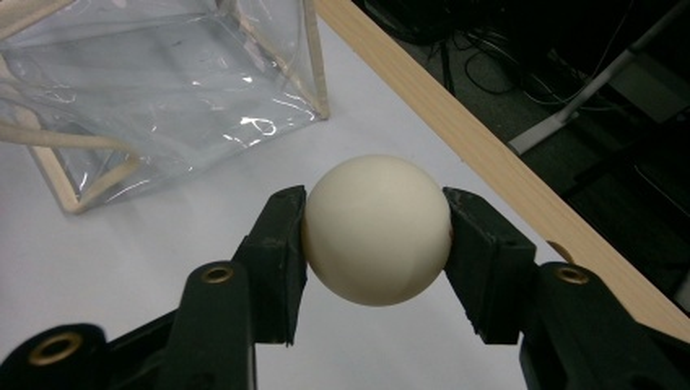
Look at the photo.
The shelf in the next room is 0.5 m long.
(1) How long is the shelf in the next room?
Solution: 0.5 m
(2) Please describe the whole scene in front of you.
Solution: A smooth, cream-colored ball is held between two black gripper fingers above a white surface with a light wood edge. A clear plastic bag with beige trim lies on the surface at the upper left. Beyond the edge, the floor is dark, with some cables and a pale pole.
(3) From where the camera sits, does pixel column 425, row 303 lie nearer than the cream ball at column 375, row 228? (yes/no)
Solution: No.
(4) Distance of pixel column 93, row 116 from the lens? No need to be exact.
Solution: 30 cm.
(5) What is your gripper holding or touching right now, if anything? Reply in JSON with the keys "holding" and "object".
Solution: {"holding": true, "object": "cream ball"}
